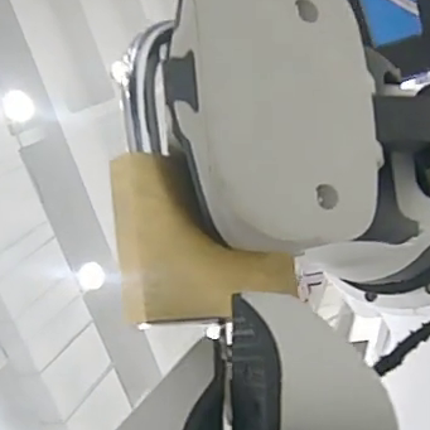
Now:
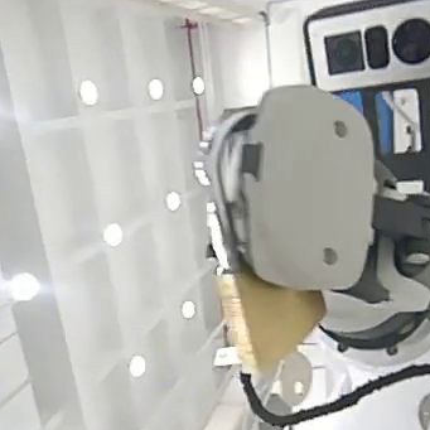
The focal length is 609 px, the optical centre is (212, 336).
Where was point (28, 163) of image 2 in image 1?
[74, 153]
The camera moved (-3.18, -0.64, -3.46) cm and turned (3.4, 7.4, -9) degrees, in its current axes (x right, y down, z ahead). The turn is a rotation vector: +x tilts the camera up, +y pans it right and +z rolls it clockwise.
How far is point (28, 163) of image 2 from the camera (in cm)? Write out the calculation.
Same point in image 1: (74, 153)
Lens distortion: too large to triangulate
Estimated depth ≈ 497.9 cm
